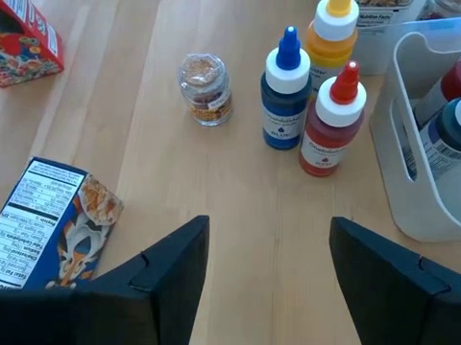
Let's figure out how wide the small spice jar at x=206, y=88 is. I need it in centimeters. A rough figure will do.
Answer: 4 cm
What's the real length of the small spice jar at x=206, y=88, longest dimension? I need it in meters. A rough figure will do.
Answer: 0.06 m
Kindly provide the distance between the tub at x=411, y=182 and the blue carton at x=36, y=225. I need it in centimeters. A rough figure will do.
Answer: 23 cm
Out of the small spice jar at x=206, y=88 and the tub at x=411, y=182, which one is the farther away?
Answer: The small spice jar
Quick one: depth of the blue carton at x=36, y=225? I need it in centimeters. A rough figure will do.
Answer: 18 cm
